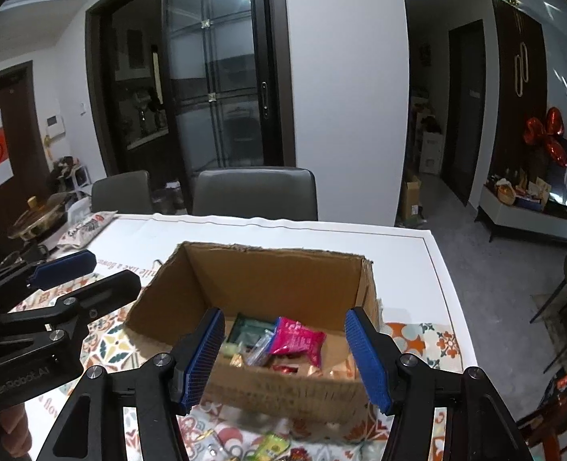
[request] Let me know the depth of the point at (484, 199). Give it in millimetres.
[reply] Approximately 1731 mm.
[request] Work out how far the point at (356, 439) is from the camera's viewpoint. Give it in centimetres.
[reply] Approximately 20.5 cm.
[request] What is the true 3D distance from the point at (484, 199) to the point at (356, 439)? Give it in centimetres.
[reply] Approximately 240.3 cm.
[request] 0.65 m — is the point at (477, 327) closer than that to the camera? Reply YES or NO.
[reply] NO.
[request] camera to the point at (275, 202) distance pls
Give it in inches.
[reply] Approximately 26.6 in.
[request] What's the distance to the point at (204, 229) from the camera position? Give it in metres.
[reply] Approximately 0.633 m.
